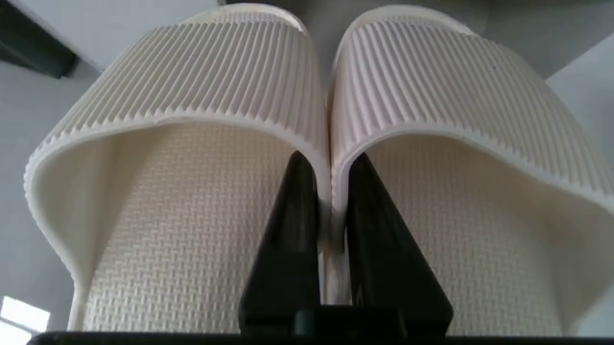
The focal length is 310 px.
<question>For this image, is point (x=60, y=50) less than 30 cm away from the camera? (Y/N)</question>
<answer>N</answer>
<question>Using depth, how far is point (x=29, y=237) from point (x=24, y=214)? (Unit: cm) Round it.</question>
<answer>approximately 5 cm</answer>
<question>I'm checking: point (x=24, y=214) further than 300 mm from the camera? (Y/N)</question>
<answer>Y</answer>
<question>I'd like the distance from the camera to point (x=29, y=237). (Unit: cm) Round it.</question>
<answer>approximately 61 cm</answer>
